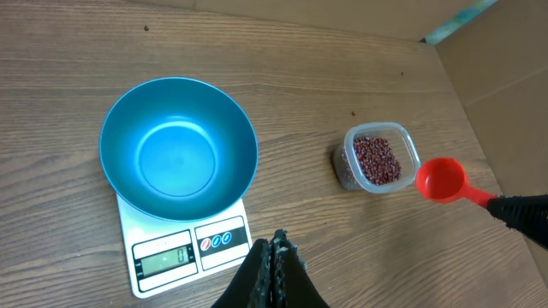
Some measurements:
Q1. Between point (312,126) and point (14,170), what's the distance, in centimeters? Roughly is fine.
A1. Somewhere around 43 cm.

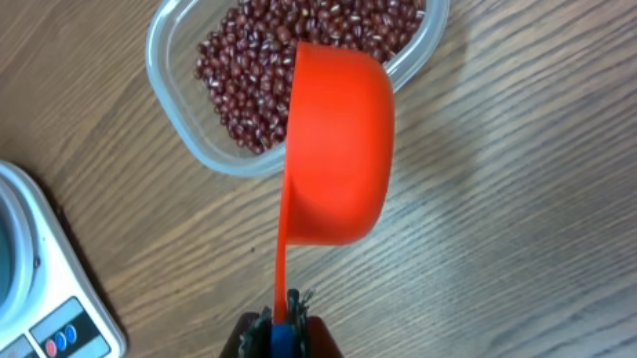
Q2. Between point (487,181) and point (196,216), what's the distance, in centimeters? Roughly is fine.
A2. Somewhere around 20 cm.

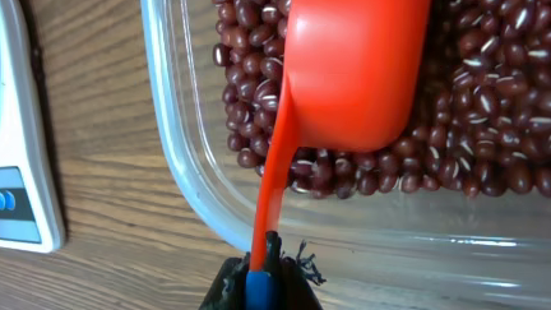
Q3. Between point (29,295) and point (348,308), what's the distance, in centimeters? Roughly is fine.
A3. Somewhere around 27 cm.

